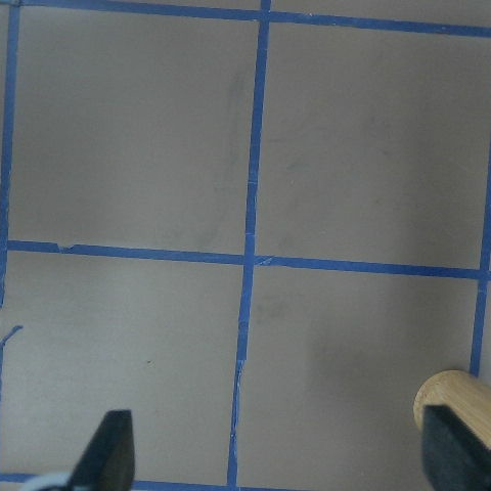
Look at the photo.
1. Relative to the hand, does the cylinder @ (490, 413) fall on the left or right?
Right for the cylinder @ (490, 413).
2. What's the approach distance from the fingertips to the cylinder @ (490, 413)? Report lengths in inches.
Looks like 8.5 inches.
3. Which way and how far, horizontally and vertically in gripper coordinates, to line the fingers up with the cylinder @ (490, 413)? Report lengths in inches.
Go 7.5 inches to the right and 3.9 inches down.
